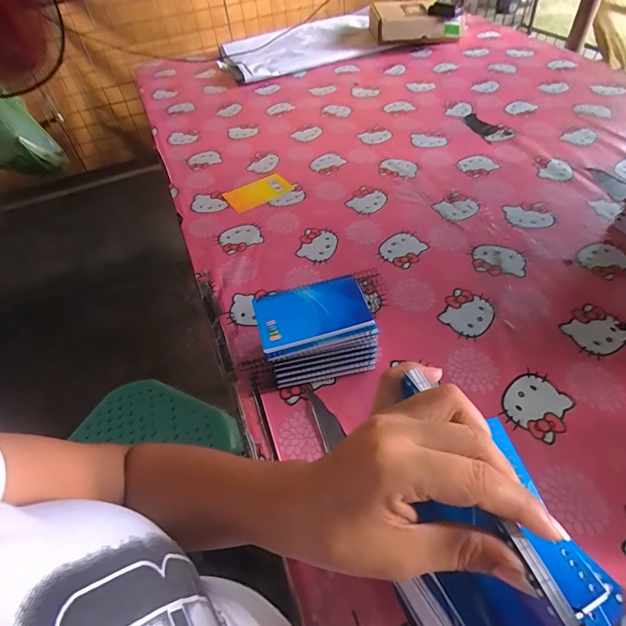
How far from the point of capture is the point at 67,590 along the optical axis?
16.0 cm

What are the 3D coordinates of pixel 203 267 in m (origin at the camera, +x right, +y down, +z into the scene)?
(-0.190, -0.078, 0.687)

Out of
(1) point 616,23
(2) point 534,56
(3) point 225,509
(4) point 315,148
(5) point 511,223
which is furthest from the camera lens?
(1) point 616,23

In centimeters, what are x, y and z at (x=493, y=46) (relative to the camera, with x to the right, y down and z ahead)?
(56.6, -83.6, 124.8)

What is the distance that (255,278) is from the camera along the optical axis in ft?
2.15

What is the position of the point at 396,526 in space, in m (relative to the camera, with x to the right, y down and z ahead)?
(0.037, 0.096, 0.179)

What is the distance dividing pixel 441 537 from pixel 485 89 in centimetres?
118.1

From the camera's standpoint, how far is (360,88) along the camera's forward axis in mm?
1085

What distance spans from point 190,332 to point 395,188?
1296mm

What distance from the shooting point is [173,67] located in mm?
1331

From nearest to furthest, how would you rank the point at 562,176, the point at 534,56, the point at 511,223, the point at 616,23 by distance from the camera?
the point at 511,223 < the point at 562,176 < the point at 534,56 < the point at 616,23

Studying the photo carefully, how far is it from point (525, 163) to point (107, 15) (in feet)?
4.96

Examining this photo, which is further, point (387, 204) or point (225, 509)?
point (387, 204)

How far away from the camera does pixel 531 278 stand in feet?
2.02

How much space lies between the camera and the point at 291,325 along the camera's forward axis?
467mm

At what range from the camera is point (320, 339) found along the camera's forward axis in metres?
0.46

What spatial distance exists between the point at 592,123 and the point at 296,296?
0.88m

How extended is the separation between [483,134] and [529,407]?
2.208 feet

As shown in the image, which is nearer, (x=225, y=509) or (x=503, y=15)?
(x=225, y=509)

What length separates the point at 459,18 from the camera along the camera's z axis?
1232 millimetres

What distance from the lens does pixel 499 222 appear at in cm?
71.0

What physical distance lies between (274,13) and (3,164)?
3.634 feet

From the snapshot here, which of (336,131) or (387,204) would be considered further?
(336,131)
